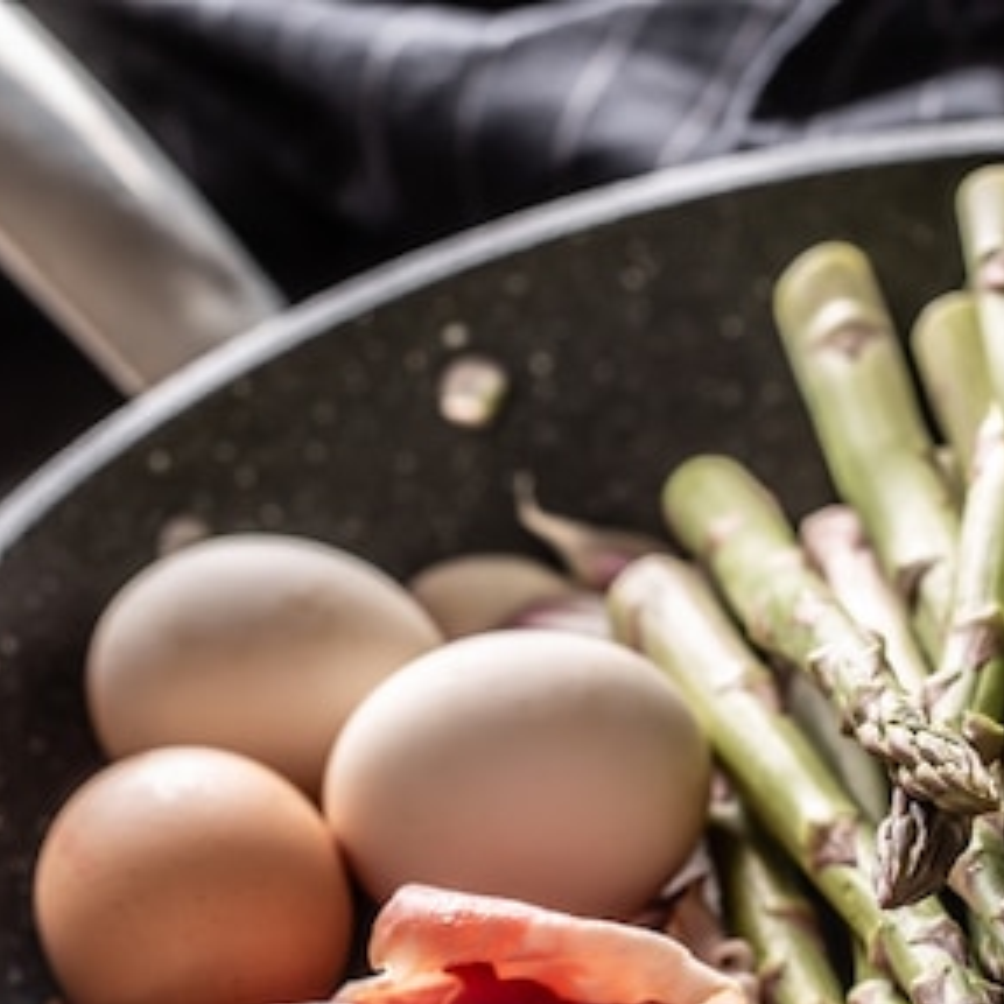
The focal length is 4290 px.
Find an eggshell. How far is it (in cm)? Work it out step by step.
Position in the image: (522, 774)
Endpoints: (327, 774), (711, 774)
Size in pixels = 711 − 327 = 384 px
Actual size ≈ 5.5 cm
Depth = focal length × actual size / size in pixels = 4290 × 5.5 / 384 = 61.4 cm
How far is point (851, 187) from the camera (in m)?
0.708
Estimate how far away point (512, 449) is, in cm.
73.2
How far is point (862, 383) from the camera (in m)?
0.673
